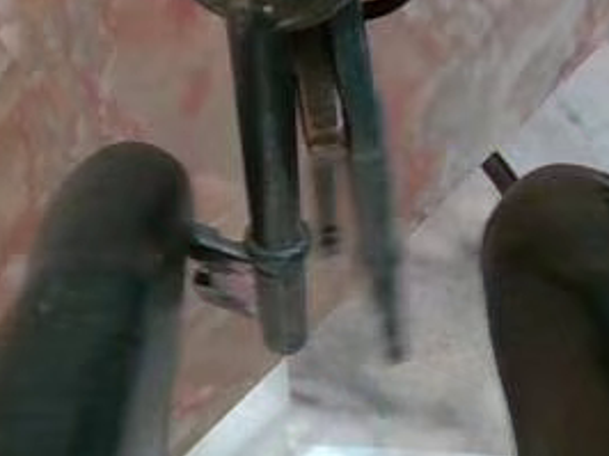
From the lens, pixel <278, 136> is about 10.0 centimeters away.
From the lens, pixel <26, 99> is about 35.0 centimeters away.
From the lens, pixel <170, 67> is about 40.3 centimeters away.
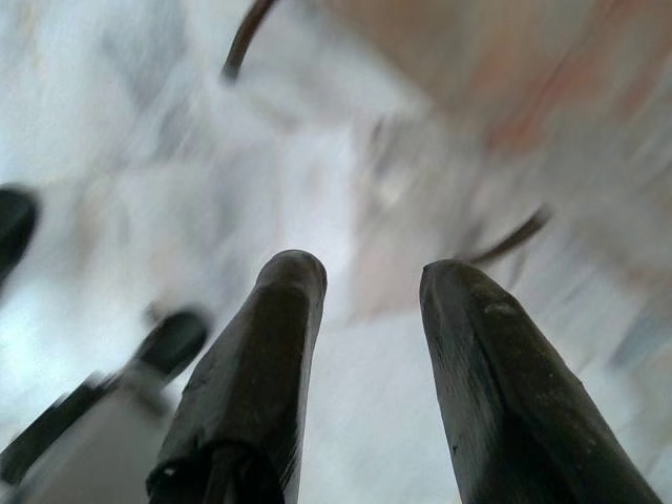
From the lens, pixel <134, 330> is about 60.0 centimeters away.
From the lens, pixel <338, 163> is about 66.3 centimeters away.
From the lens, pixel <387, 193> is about 67.9 centimeters away.
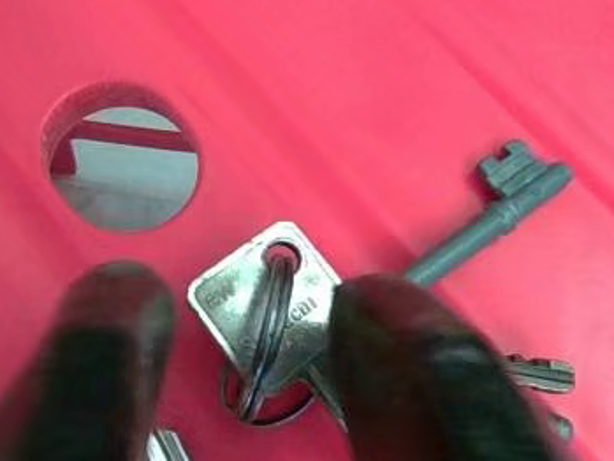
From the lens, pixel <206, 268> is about 12.3 centimeters away.
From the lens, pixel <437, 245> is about 12.8 centimeters away.
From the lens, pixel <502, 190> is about 13.4 centimeters away.
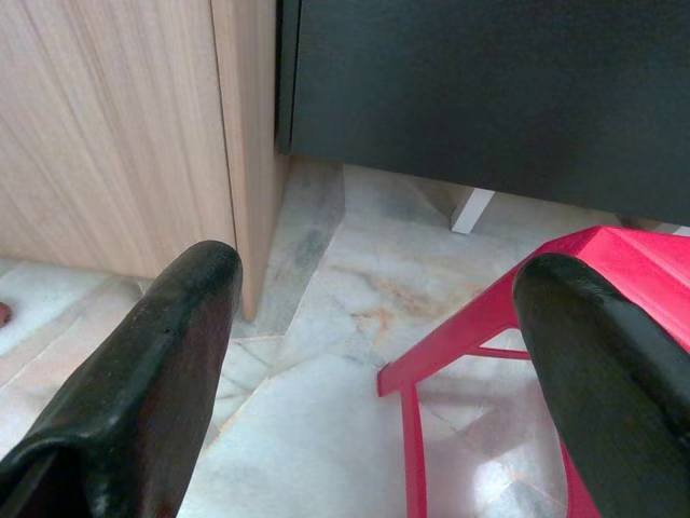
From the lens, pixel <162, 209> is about 48.2 centimeters away.
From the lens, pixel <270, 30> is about 43.7 centimeters away.
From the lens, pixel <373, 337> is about 72.1 centimeters away.
